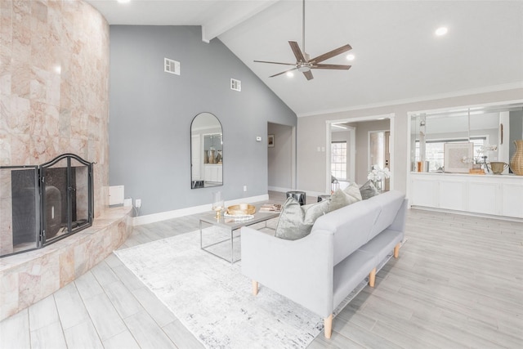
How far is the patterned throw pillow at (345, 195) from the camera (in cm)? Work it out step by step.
Edges: (329, 202), (359, 190)
True span ≈ 27.8 cm
Span in pixels = √((359 − 329)² + (202 − 190)²) = 32 px
Focal length ≈ 240 px
Depth = focal length × true span ÷ span in pixels = 240 × 27.8 ÷ 32 = 208.5 cm
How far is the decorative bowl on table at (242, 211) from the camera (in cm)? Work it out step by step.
Edges: (226, 210), (255, 209)
True span ≈ 37.0 cm
Span in pixels = √((255 − 226)² + (210 − 209)²) = 29 px
Depth = focal length × true span ÷ span in pixels = 240 × 37.0 ÷ 29 = 306.2 cm
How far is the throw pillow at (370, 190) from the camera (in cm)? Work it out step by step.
Edges: (360, 195), (377, 187)
True span ≈ 20.1 cm
Span in pixels = √((377 − 360)² + (195 − 187)²) = 19 px
Depth = focal length × true span ÷ span in pixels = 240 × 20.1 ÷ 19 = 253.9 cm
